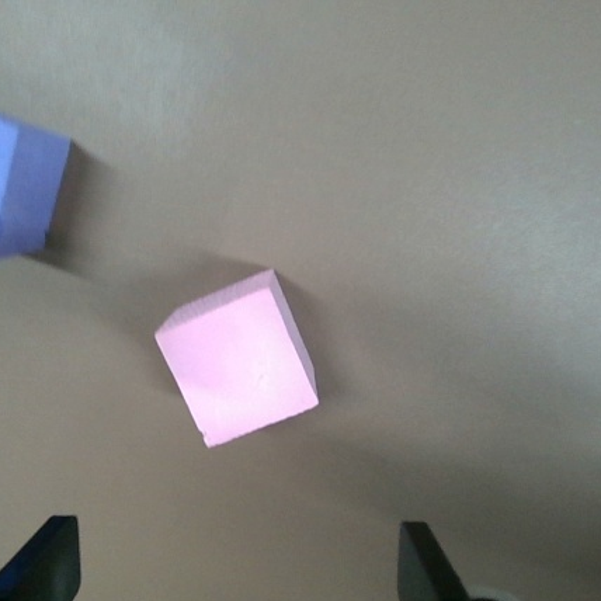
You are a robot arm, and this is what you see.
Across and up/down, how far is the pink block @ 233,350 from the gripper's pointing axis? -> Left: 0.009 metres, then up: 0.050 metres.
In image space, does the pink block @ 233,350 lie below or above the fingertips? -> Above.
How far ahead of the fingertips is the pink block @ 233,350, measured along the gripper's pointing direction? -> Approx. 0.097 metres.
